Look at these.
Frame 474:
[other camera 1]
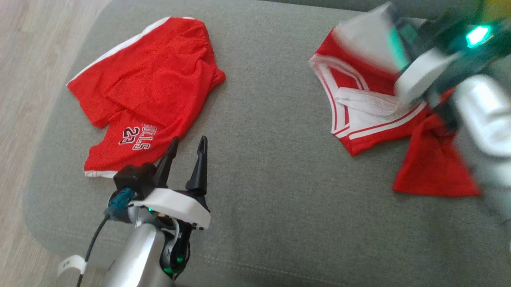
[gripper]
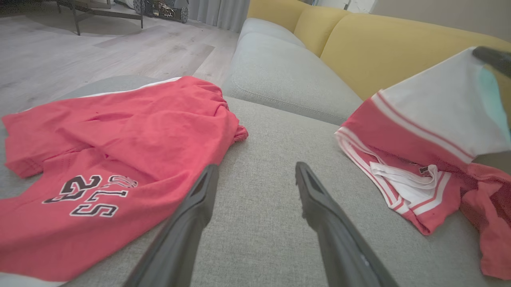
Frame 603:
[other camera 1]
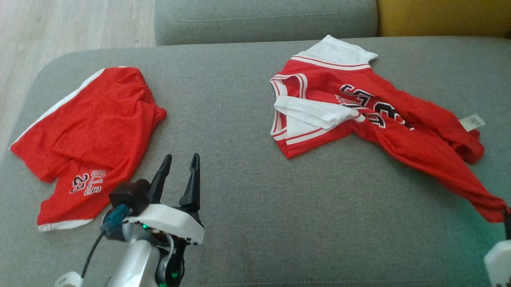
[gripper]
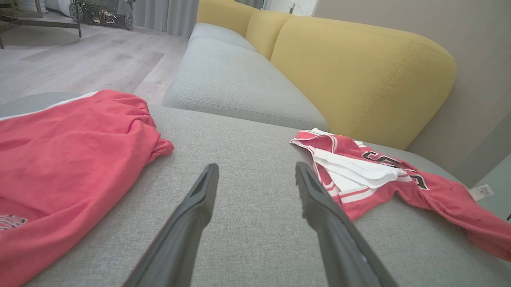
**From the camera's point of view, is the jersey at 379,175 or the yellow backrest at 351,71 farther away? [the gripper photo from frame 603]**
The yellow backrest.

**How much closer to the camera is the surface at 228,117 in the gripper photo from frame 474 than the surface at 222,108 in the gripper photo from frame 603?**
32.3 centimetres.

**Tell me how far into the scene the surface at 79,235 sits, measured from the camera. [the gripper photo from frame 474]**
Around 12.5 centimetres.

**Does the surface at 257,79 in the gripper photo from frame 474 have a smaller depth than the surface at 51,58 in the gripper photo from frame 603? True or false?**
True.

